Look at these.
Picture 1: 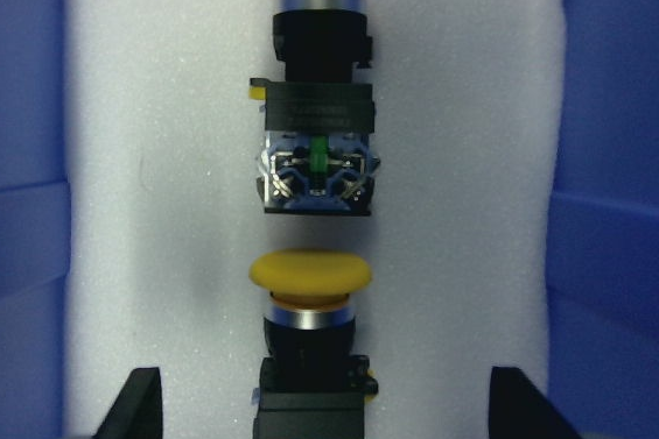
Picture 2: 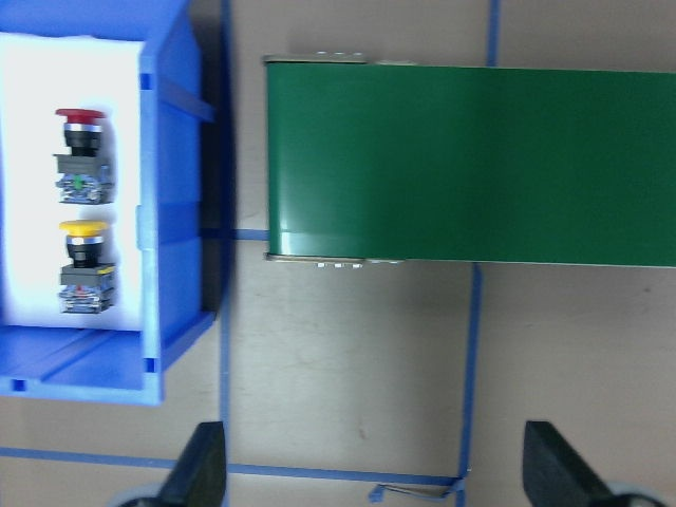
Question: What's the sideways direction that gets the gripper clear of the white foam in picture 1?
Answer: right

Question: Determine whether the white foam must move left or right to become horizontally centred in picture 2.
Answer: right

